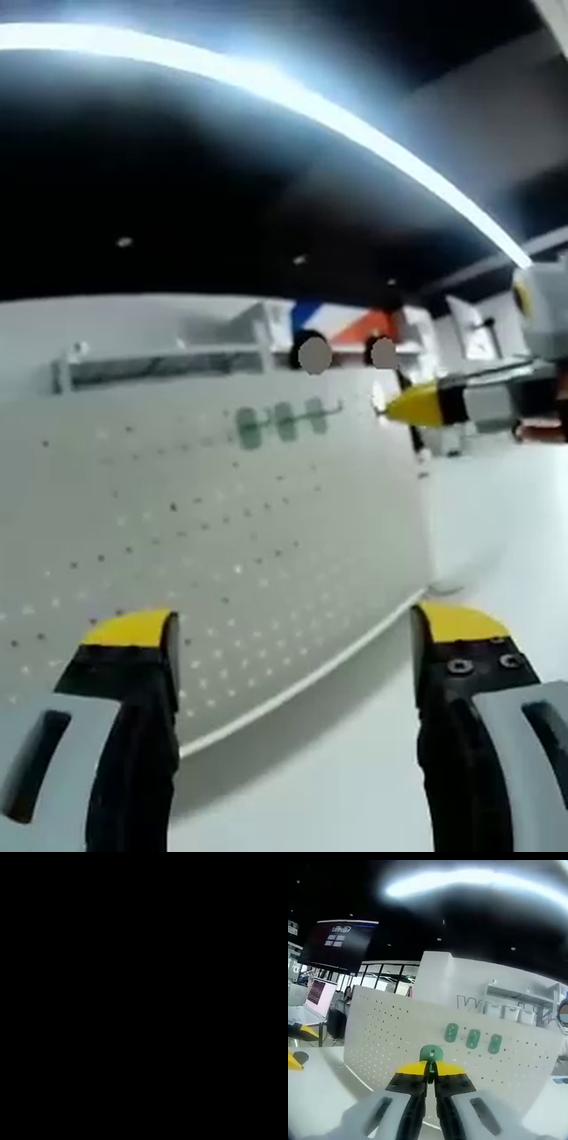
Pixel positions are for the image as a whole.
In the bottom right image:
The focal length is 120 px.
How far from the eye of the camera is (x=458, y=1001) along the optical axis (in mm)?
2704

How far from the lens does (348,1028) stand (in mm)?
428

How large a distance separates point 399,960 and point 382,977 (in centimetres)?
107.4

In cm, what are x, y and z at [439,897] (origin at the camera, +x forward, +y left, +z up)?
(146.9, -18.8, 164.5)

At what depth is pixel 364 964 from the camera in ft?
16.59

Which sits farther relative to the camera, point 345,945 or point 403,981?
point 403,981

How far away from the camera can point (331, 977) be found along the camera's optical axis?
0.66 meters

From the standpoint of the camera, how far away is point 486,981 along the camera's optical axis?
2521 mm

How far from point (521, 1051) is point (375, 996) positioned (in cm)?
44.0

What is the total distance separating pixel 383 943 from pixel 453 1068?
386.0 centimetres

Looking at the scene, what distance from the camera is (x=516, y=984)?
220.7 centimetres

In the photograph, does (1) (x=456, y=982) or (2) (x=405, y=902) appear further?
(1) (x=456, y=982)

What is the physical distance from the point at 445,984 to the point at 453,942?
3.252 feet

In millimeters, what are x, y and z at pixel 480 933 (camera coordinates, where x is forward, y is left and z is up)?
(1961, -989, 1268)

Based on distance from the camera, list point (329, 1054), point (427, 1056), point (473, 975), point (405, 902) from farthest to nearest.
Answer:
point (473, 975) → point (405, 902) → point (329, 1054) → point (427, 1056)

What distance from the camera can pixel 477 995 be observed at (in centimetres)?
255.0

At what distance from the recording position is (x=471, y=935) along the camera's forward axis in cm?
209.8
